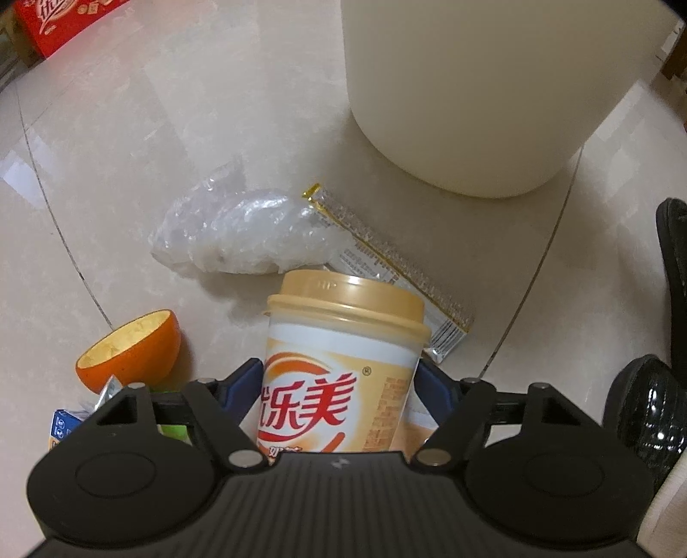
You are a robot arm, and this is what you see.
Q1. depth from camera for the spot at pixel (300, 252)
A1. About 191 mm

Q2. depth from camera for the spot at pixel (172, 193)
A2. About 234 mm

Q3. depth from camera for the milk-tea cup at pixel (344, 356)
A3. About 119 mm

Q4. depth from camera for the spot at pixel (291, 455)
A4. About 63 mm

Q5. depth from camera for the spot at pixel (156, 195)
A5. About 234 mm

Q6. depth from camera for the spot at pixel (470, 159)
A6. About 187 mm

